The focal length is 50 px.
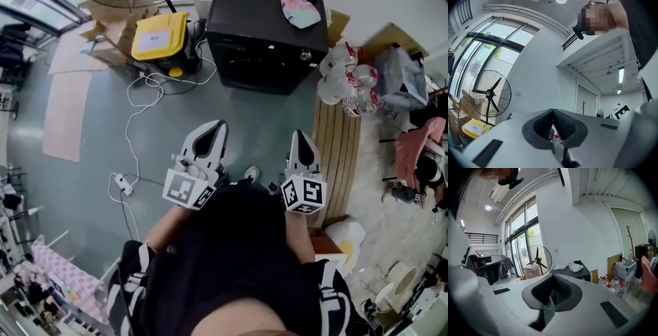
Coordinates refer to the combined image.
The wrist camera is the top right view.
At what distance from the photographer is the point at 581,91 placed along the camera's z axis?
284.2 centimetres

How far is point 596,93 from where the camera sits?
388.3cm

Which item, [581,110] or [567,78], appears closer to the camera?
[567,78]

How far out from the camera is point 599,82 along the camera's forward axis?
9.672ft

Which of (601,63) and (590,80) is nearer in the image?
(601,63)

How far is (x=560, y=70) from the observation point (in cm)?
203.9

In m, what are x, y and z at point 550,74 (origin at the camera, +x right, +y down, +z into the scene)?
(-0.072, -0.313, 1.788)

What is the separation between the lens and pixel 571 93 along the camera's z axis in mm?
2185

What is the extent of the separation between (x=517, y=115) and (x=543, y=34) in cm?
307.1

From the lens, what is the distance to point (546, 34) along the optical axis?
2004 millimetres

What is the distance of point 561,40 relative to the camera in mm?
2483

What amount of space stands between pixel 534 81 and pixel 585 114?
349.3cm

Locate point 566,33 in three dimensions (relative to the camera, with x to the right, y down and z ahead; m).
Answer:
(0.833, -3.147, 2.517)

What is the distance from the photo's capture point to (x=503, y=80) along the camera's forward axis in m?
0.93

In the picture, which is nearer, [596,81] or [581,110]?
[581,110]

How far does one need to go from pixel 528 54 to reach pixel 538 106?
159.5 centimetres

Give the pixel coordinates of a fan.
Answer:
[490, 93]

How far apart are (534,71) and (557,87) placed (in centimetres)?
94.2
